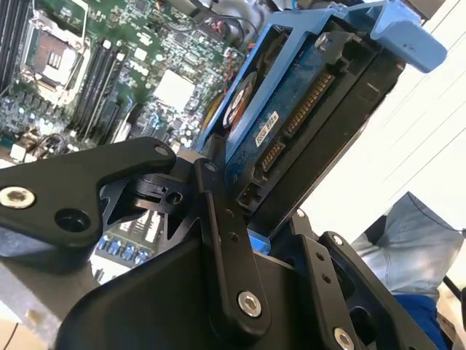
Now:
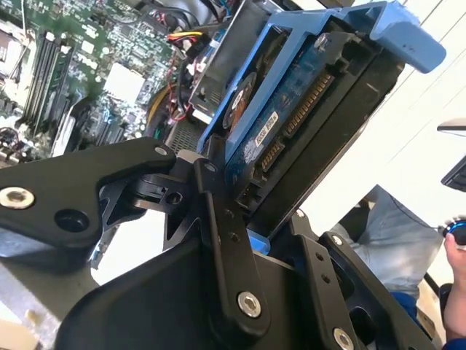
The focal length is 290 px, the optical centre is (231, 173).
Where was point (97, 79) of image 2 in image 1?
[147, 86]
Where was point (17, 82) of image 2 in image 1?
[67, 89]
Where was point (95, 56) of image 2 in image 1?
[147, 63]
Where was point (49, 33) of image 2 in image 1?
[106, 41]
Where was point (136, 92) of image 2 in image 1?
[185, 98]
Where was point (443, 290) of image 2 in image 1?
[464, 294]
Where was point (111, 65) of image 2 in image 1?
[163, 71]
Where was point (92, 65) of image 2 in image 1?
[143, 71]
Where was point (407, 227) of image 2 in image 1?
[427, 230]
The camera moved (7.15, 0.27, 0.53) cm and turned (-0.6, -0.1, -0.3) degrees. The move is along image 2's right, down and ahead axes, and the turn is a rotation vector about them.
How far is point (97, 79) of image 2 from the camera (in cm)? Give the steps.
Same point in image 1: (147, 86)
Lens distortion: small
Corrected for the turn = (147, 86) rotated by (0.6, 0.1, 0.3) degrees = (148, 82)
Disparity in x = 148 - 97 = 51 px
Pixels from centre = 148 - 231 = -83 px
Depth = (focal length · move right - pixels from centre · move ahead) / disparity = (290 · 7.15 - (-83) · 0.53) / 51 = (2073.5 - (-43.99)) / 51 = 2117.49 / 51 = 41.5 cm
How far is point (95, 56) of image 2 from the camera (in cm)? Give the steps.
Same point in image 1: (147, 63)
Lens distortion: small
Corrected for the turn = (147, 63) rotated by (0.6, 0.1, 0.3) degrees = (148, 59)
Disparity in x = 148 - 95 = 53 px
Pixels from centre = 148 - 231 = -83 px
Depth = (focal length · move right - pixels from centre · move ahead) / disparity = (290 · 7.15 - (-83) · 0.53) / 53 = (2073.5 - (-43.99)) / 53 = 2117.49 / 53 = 40.0 cm
